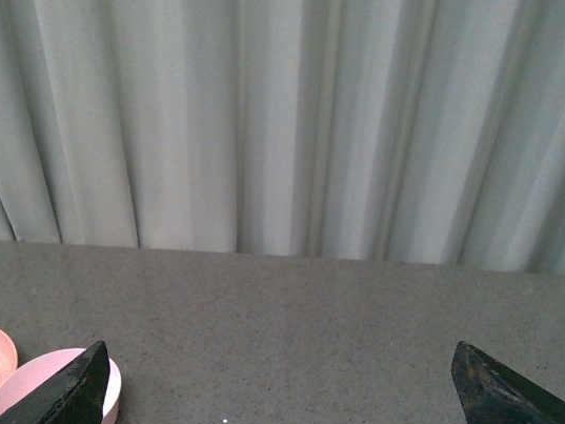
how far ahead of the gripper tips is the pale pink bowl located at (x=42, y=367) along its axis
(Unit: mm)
Roughly 248 mm.

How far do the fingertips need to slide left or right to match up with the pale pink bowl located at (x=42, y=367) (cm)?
21.7 cm to the left.

